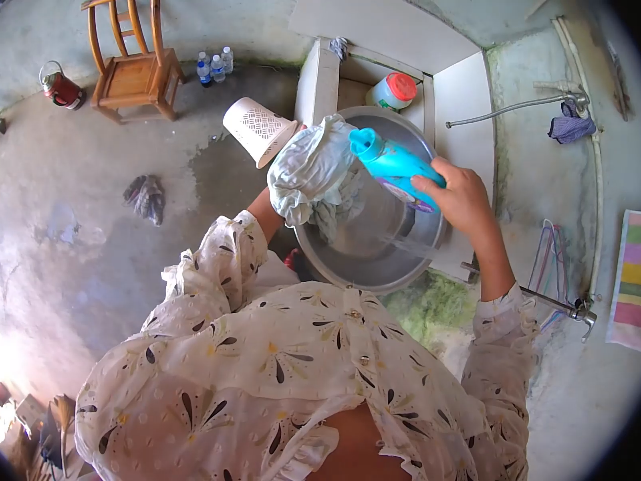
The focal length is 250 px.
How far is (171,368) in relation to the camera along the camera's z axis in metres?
0.138

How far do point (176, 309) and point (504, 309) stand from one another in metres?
0.423

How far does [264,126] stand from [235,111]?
0.165 meters

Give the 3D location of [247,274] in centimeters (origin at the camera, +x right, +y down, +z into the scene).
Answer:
(-10.8, 5.1, 35.3)

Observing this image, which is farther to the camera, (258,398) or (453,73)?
(453,73)

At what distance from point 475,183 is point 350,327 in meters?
0.242

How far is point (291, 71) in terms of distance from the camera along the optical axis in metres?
1.203

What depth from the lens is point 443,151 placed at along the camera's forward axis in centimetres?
105.4

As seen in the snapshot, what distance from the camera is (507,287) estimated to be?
10.61 inches

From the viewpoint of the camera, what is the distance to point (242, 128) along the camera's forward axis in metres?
0.982

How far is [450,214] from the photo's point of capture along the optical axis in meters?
0.292

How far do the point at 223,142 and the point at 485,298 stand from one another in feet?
4.175

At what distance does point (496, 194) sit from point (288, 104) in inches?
44.59

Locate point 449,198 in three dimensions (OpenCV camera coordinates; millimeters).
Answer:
(170, -52, 290)

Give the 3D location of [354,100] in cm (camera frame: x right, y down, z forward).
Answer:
(20.6, -78.8, 123.2)

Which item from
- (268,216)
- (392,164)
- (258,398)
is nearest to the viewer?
(258,398)

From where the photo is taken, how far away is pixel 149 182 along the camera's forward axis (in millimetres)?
981

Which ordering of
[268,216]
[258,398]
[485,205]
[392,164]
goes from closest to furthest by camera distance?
[258,398], [485,205], [392,164], [268,216]

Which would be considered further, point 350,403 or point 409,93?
point 409,93

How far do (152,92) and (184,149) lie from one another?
38.9cm

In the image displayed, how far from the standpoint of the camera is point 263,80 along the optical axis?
3.756 ft

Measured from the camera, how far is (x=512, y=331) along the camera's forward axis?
265 millimetres

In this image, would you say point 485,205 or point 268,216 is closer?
point 485,205
